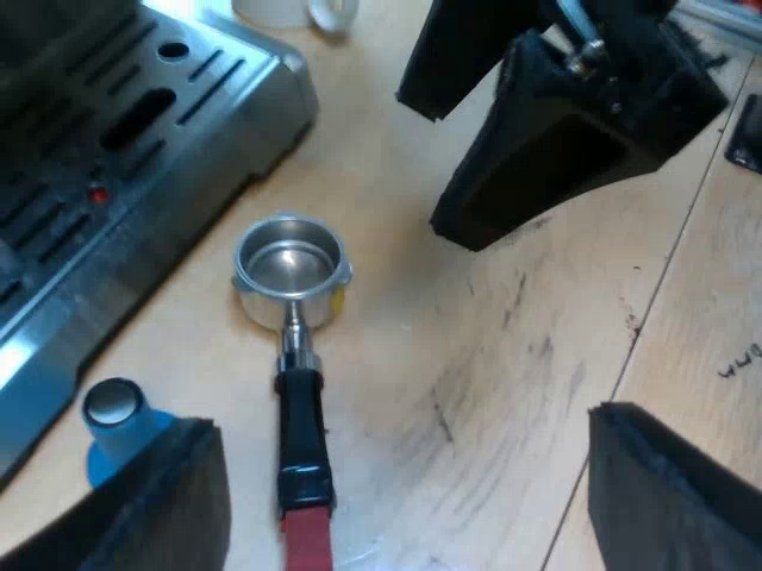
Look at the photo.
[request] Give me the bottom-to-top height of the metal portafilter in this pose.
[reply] 0.041 m
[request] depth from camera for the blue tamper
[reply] 0.296 m
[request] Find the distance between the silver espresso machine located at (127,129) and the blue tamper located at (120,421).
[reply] 0.187 m
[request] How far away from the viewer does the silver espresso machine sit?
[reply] 0.407 m
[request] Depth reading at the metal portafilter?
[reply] 0.406 m
